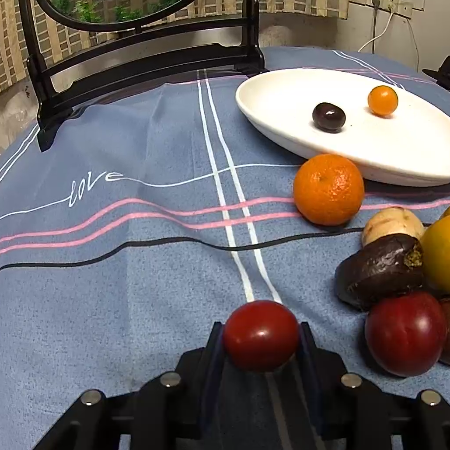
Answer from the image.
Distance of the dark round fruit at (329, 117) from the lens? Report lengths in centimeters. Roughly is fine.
22 cm
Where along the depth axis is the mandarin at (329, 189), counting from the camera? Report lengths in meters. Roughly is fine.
0.15 m
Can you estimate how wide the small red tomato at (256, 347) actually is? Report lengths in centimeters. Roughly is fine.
3 cm
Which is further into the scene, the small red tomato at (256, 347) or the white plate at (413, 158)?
The white plate
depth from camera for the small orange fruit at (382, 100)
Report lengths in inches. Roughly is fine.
10 in
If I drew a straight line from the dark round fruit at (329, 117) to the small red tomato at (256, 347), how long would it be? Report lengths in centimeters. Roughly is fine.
21 cm
